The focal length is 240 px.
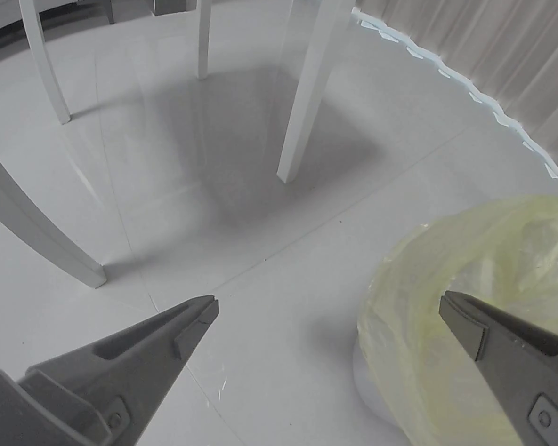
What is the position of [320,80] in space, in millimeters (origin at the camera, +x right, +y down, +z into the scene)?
(45, -165, 250)

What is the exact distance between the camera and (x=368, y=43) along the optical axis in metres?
0.905

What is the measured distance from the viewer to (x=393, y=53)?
2.983ft

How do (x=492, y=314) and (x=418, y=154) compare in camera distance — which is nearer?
(x=492, y=314)

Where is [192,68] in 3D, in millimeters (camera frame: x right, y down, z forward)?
(-240, -388, 552)

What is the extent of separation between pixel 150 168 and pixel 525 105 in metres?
1.480

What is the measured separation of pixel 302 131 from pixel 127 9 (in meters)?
1.115

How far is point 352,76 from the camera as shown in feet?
2.222

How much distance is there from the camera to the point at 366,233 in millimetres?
398

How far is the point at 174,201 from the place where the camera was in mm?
374

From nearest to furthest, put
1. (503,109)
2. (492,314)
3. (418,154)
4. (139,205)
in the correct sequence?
1. (492,314)
2. (139,205)
3. (418,154)
4. (503,109)

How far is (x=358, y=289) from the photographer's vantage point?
350 millimetres

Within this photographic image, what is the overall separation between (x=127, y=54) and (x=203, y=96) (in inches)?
13.24

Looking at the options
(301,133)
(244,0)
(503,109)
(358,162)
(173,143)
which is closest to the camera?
(301,133)

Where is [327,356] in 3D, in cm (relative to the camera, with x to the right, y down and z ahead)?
(5.7, 17.5, 30.0)

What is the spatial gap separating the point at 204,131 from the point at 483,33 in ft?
4.442

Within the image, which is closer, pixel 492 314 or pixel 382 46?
pixel 492 314

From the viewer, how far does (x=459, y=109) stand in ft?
2.410

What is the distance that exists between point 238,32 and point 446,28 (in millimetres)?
1100

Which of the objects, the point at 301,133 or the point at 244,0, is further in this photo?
the point at 244,0

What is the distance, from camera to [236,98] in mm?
517

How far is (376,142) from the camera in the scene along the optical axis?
52.3cm

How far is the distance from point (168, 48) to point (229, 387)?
2.684 ft
